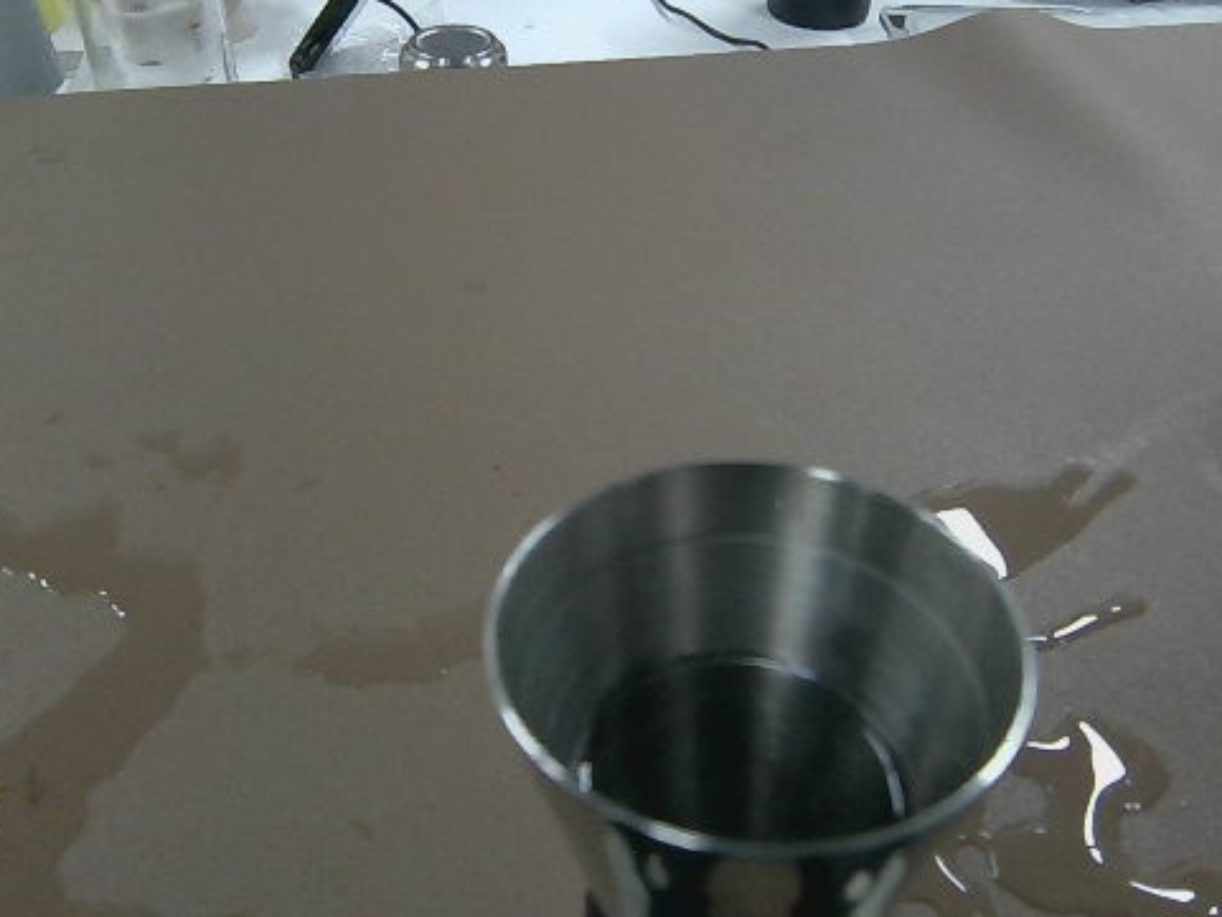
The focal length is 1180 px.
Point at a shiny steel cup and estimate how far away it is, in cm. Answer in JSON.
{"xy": [760, 676], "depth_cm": 20.4}
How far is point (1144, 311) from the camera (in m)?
0.435
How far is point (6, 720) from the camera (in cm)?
25.6
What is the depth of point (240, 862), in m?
0.233
